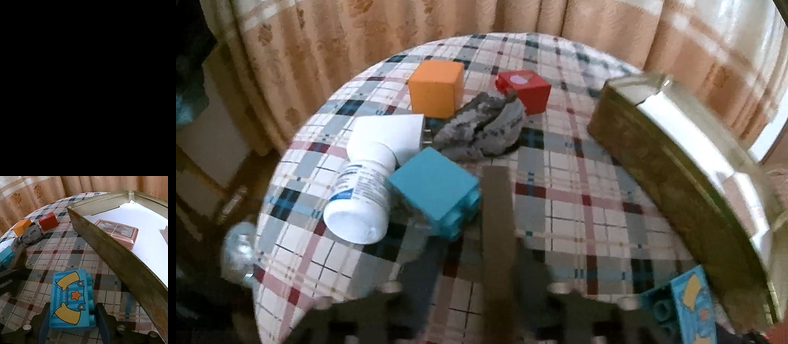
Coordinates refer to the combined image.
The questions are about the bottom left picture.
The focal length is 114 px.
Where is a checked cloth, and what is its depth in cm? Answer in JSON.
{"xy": [64, 252], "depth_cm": 19.7}
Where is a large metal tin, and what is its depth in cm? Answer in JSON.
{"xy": [123, 258], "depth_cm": 10.4}
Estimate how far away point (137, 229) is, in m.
0.150
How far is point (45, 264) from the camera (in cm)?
19.1
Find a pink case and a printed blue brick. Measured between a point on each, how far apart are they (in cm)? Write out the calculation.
Pink case: at (118, 233), depth ≈ 14.9 cm
Printed blue brick: at (72, 302), depth ≈ 10.6 cm
Offset in the image plane ≈ 11.0 cm
Depth offset = 14.9 − 10.6 = 4.3 cm
Total distance = √(offset in the image plane² + depth offset²) = √(11.0² + 4.3²) = 11.8 cm
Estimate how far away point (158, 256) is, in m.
0.130
